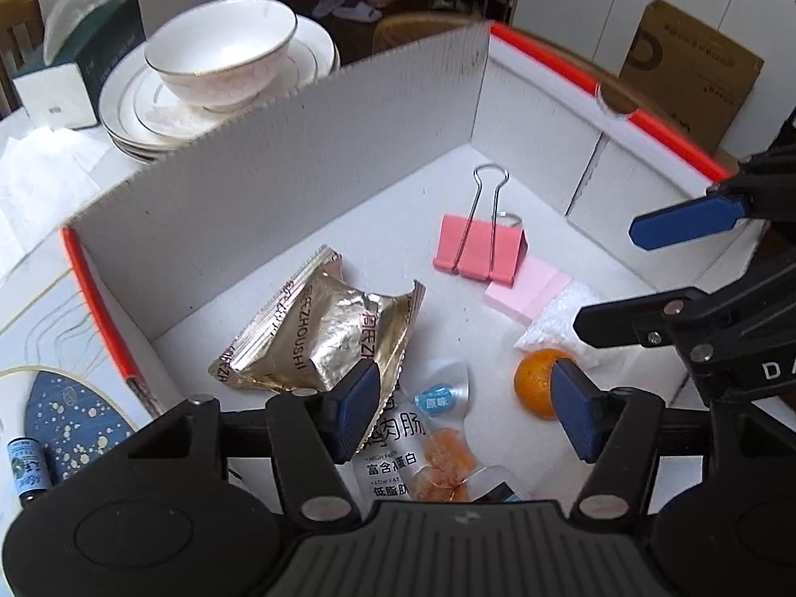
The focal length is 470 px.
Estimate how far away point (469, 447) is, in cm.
22.9
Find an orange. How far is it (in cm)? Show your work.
Location: (532, 381)
Edges: (530, 411), (549, 349)
Span in pixels = sqrt((549 - 530)^2 + (411 - 349)^2) = 65 px
Real span ≈ 3.3 cm
Distance from the camera = focal length * real span / span in pixels = 470 * 3.3 / 65 = 23.9 cm
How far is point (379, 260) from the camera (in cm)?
29.0
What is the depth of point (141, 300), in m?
0.21
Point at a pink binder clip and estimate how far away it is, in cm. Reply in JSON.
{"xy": [472, 249], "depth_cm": 28.1}
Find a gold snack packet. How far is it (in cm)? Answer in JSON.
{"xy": [307, 338], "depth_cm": 21.0}
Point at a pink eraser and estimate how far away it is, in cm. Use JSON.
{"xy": [539, 283], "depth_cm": 28.5}
